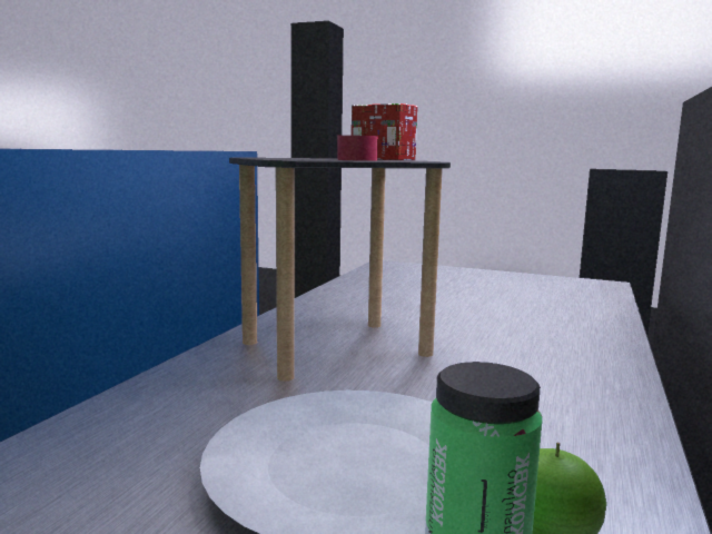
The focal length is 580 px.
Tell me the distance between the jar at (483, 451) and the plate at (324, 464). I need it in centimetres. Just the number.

24

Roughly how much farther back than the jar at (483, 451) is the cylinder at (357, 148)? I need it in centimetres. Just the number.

43

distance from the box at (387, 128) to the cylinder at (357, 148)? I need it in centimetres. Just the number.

10

